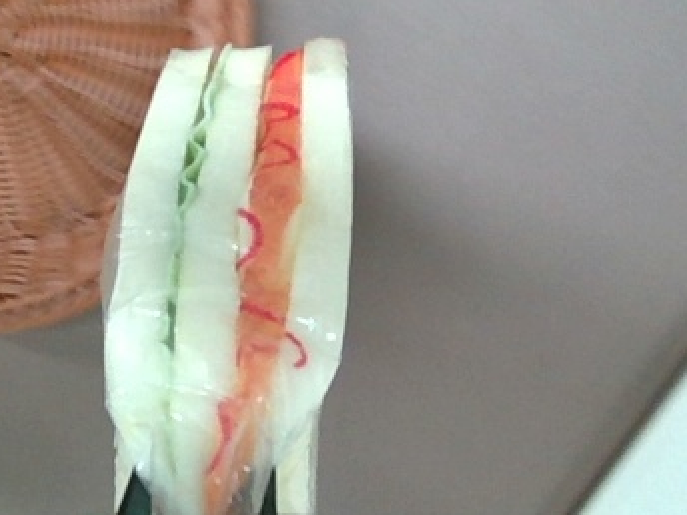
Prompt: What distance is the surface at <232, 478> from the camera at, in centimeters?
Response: 14.0 centimeters.

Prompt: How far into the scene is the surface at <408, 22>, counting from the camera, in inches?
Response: 14.6 inches.

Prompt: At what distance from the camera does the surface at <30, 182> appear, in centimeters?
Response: 38.9 centimeters.

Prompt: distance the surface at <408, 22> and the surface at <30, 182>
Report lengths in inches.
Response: 8.2 inches.

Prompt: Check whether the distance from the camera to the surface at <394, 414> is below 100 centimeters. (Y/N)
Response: Y.

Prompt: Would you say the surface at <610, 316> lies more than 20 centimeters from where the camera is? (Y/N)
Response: Y.

